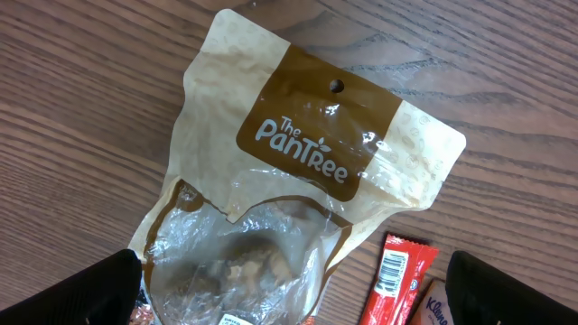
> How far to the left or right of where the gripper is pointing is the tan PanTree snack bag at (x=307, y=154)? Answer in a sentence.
The TCP must translate sideways to align with the tan PanTree snack bag at (x=307, y=154), by 0.010 m right.
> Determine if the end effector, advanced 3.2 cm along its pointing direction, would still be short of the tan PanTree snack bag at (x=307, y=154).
Yes.
